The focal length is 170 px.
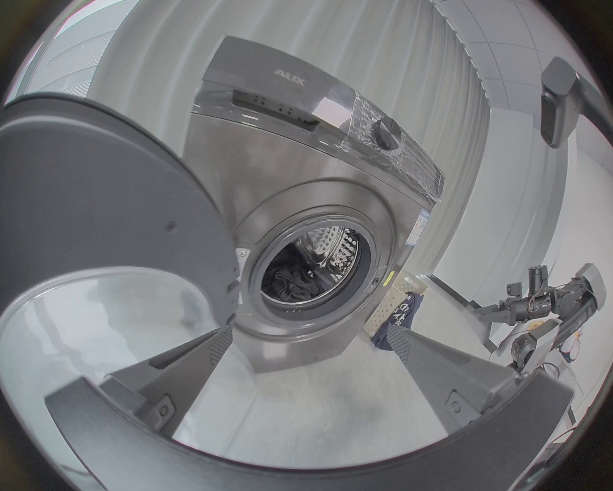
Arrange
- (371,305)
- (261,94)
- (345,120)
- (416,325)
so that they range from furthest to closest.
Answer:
(416,325)
(371,305)
(345,120)
(261,94)

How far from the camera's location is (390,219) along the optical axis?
14.26 inches

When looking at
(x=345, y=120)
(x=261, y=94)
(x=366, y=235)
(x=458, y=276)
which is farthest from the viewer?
(x=458, y=276)

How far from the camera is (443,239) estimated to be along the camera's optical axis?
1.799 meters

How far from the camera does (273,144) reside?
0.661 ft

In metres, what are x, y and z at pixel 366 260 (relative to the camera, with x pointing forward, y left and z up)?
(0.428, -0.158, -0.040)

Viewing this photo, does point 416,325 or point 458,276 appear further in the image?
point 458,276

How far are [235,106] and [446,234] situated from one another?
2.527m

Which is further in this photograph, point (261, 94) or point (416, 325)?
point (416, 325)

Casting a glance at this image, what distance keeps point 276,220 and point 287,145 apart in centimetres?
11.7

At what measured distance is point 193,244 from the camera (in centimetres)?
12.5

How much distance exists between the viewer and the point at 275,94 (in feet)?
0.526

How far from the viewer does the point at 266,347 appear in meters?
0.421

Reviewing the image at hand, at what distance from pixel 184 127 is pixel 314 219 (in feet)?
0.784

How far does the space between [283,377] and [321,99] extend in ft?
2.632

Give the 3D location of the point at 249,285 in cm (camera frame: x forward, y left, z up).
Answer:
(30.7, 11.0, -7.9)

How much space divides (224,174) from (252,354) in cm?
46.9

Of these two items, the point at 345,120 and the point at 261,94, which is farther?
the point at 345,120

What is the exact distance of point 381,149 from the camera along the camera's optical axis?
25.2 cm

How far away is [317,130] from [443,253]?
8.681ft

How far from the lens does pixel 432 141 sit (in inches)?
37.84

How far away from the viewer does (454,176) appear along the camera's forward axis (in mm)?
1285

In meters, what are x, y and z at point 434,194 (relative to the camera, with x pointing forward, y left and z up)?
(0.366, -0.341, 0.135)
